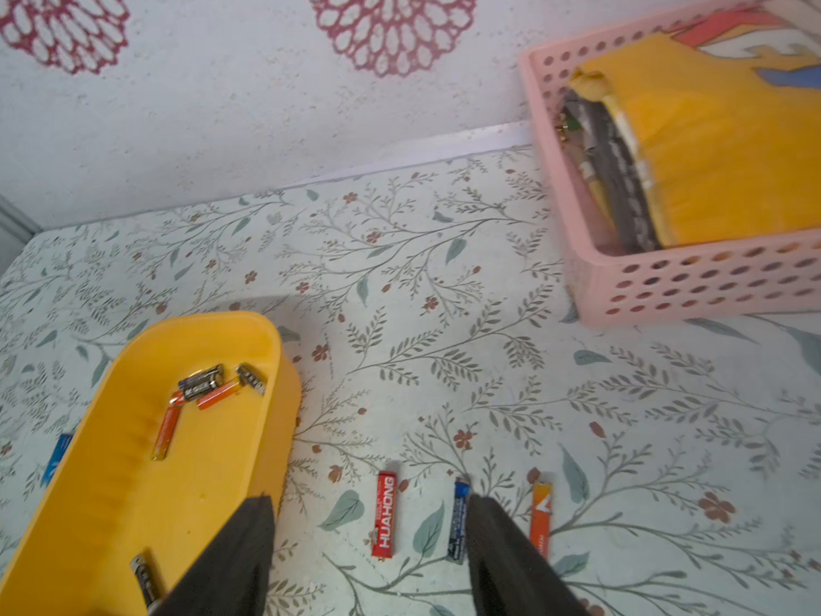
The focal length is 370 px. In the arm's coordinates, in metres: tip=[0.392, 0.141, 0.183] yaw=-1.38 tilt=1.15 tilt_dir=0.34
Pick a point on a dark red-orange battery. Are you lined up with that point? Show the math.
Dark red-orange battery: pixel (385, 483)
Where the gripper would land if lowered vertically: (458, 577)
Offset right in the image ≈ -0.039 m
Offset up in the image ≈ 0.049 m
Image right, in the arm's axes = (cos(yaw), sin(yaw)) = (cos(-1.38), sin(-1.38)) = (0.190, -0.982)
Image up, in the arm's axes = (-sin(yaw), cos(yaw)) = (0.982, 0.190)
Move = offset right · image right + offset up · image up = -0.039 · (0.190, -0.982) + 0.049 · (0.982, 0.190) = (0.041, 0.048) m
Goal = tip + move = (0.392, 0.141) + (0.041, 0.048) = (0.433, 0.189) m
Distance to move = √(0.041² + 0.048²) = 0.063 m
Lined up (within 0.02 m)? 0.063 ≥ 0.02, so no
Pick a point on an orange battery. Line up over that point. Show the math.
Orange battery: pixel (544, 489)
Where the gripper would land if lowered vertically: (458, 577)
Offset right in the image ≈ 0.059 m
Offset up in the image ≈ 0.040 m
Image right, in the arm's axes = (cos(yaw), sin(yaw)) = (cos(-1.38), sin(-1.38)) = (0.190, -0.982)
Image up, in the arm's axes = (-sin(yaw), cos(yaw)) = (0.982, 0.190)
Move = offset right · image right + offset up · image up = 0.059 · (0.190, -0.982) + 0.040 · (0.982, 0.190) = (0.050, -0.050) m
Goal = tip + move = (0.392, 0.141) + (0.050, -0.050) = (0.442, 0.091) m
Distance to move = √(0.050² + (-0.050)²) = 0.071 m
Already lined up (within 0.02 m)? 0.071 ≥ 0.02, so no
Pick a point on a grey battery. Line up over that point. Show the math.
Grey battery: pixel (249, 377)
Where the gripper would land if lowered vertically: (458, 577)
Offset right in the image ≈ -0.165 m
Offset up in the image ≈ 0.142 m
Image right, in the arm's axes = (cos(yaw), sin(yaw)) = (cos(-1.38), sin(-1.38)) = (0.190, -0.982)
Image up, in the arm's axes = (-sin(yaw), cos(yaw)) = (0.982, 0.190)
Move = offset right · image right + offset up · image up = -0.165 · (0.190, -0.982) + 0.142 · (0.982, 0.190) = (0.108, 0.189) m
Goal = tip + move = (0.392, 0.141) + (0.108, 0.189) = (0.500, 0.330) m
Distance to move = √(0.108² + 0.189²) = 0.218 m
Already lined up (within 0.02 m)? 0.218 ≥ 0.02, so no
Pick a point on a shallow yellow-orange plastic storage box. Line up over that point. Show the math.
Shallow yellow-orange plastic storage box: pixel (124, 505)
Where the gripper would land if lowered vertically: (458, 577)
Offset right in the image ≈ -0.265 m
Offset up in the image ≈ 0.048 m
Image right, in the arm's axes = (cos(yaw), sin(yaw)) = (cos(-1.38), sin(-1.38)) = (0.190, -0.982)
Image up, in the arm's axes = (-sin(yaw), cos(yaw)) = (0.982, 0.190)
Move = offset right · image right + offset up · image up = -0.265 · (0.190, -0.982) + 0.048 · (0.982, 0.190) = (-0.003, 0.269) m
Goal = tip + move = (0.392, 0.141) + (-0.003, 0.269) = (0.389, 0.410) m
Distance to move = √((-0.003)² + 0.269²) = 0.269 m
Already lined up (within 0.02 m)? 0.269 ≥ 0.02, so no
